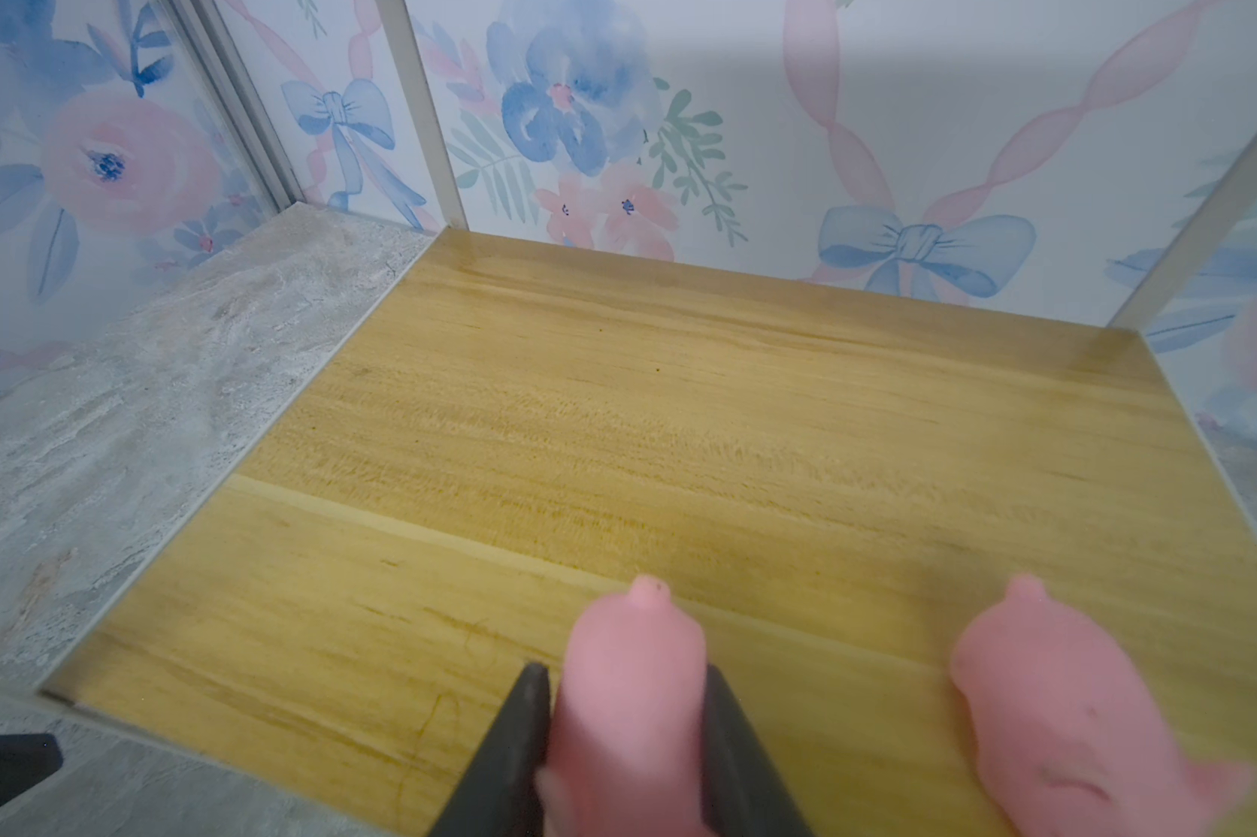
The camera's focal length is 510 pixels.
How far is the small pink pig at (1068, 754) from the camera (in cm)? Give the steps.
Actual span ≈ 3.4 cm
Edge pixels: (1010, 818), (1140, 677)
Apparent span = √((1140 − 1010)² + (818 − 677)²) = 192 px
Distance from the camera = focal length × actual span / apparent span = 510 × 3.4 / 192 = 9.0 cm
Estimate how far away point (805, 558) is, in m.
0.136
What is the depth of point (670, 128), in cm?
40.8
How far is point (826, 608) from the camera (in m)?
0.127
